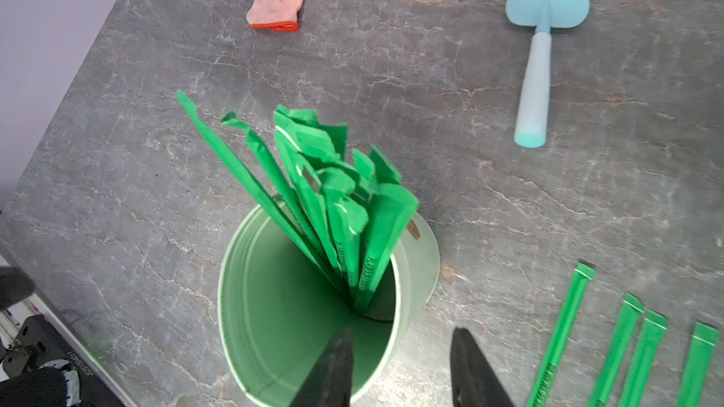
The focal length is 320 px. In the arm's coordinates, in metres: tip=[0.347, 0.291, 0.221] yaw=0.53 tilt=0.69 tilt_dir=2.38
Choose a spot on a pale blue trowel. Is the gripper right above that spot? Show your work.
Pale blue trowel: at (547, 3)
Going straight down, the gripper lands at: (449, 274)
Error right in the image ~ 0.100 m
Error up in the image ~ 0.236 m
Image right, in the arm's axes = (cos(yaw), sin(yaw)) = (cos(0.53), sin(0.53)) = (0.863, 0.506)
Image up, in the arm's axes = (-sin(yaw), cos(yaw)) = (-0.506, 0.863)
Move = error right * image right + error up * image up = 0.100 * (0.863, 0.506) + 0.236 * (-0.506, 0.863) = (-0.033, 0.254) m
Target = tip + move = (0.347, 0.291) + (-0.033, 0.254) = (0.314, 0.545) m
Distance to move = sqrt((-0.033)**2 + 0.254**2) = 0.256 m
Lined up (within 0.02 m)? 0.256 >= 0.02, so no
